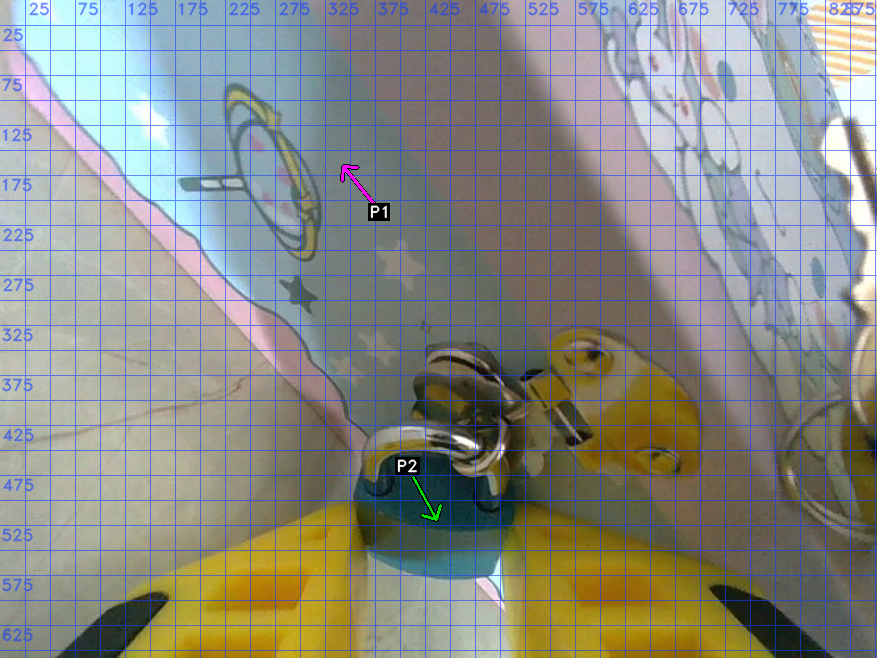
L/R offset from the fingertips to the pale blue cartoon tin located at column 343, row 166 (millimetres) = 11 left
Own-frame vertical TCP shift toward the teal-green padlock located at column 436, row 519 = up
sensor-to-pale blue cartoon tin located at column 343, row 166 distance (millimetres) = 60
